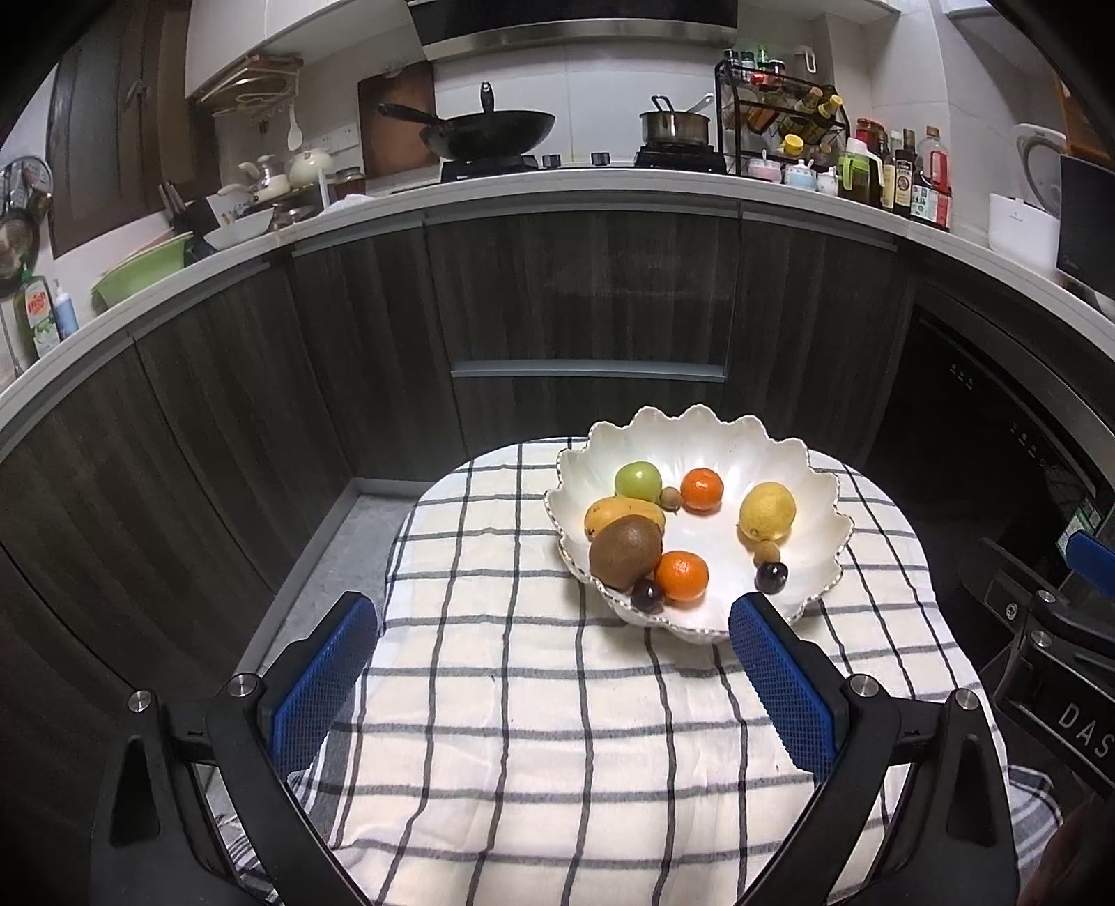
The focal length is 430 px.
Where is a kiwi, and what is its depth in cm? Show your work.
Pixel: (625, 552)
Edges: (594, 575), (657, 526)
Size in the image = sqrt((657 - 594)^2 + (575 - 526)^2) = 80 px
Real size ≈ 6.4 cm
Distance from the camera = focal length * real size / size in the image = 430 * 6.4 / 80 = 34.4 cm
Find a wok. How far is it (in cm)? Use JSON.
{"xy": [493, 133], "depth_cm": 71.5}
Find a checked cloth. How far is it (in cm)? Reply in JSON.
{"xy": [520, 743], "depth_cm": 26.5}
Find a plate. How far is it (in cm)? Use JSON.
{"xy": [741, 451], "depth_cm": 45.6}
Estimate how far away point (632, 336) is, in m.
0.81
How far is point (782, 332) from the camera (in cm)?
73.9
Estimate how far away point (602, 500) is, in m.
0.40
